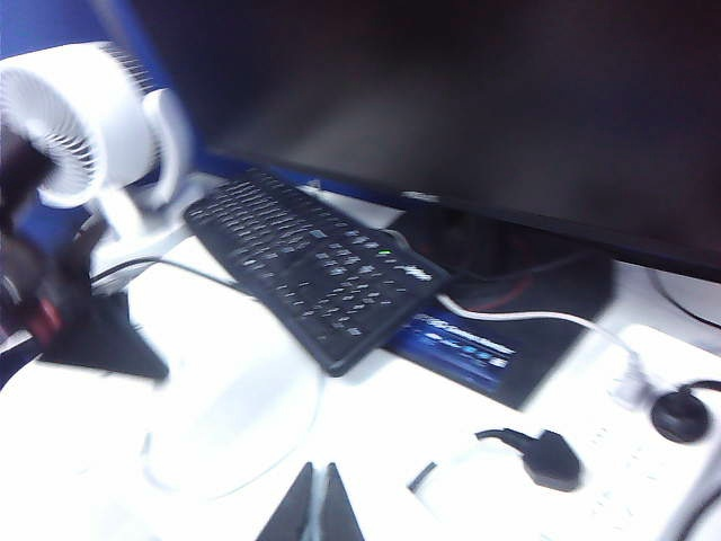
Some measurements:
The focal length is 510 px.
What is the distance between the camera and the surface at <374, 38>?
A) 57.8 cm B) 34.5 cm
-> B)
the camera and the surface at <555, 207> less than 22 cm apart?
A) No B) Yes
-> A)
What's the z-distance of the surface at <705, 32> from the camera?
A) 12.3 cm B) 23.0 cm
-> B)
Which one's nearer, the surface at <290, 433> or the surface at <162, 95>?
A) the surface at <290, 433> B) the surface at <162, 95>
-> A)
